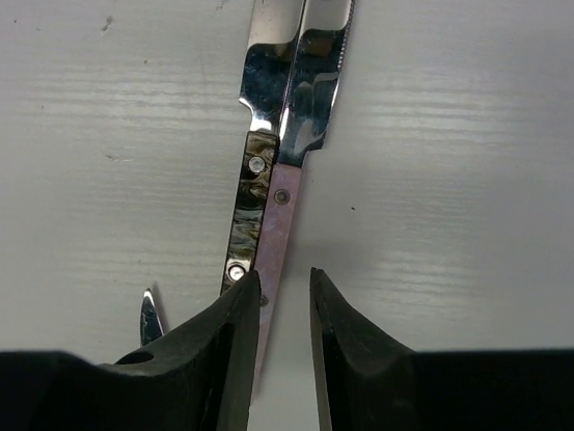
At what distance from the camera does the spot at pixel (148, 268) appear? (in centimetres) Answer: Approximately 18 cm
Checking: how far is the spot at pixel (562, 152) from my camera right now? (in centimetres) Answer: Approximately 15 cm
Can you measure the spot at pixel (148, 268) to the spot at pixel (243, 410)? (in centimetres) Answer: Approximately 9 cm
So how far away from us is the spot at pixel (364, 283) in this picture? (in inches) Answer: Approximately 7 in
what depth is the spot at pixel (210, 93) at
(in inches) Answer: Approximately 6 in
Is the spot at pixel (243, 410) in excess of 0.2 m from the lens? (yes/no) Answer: No
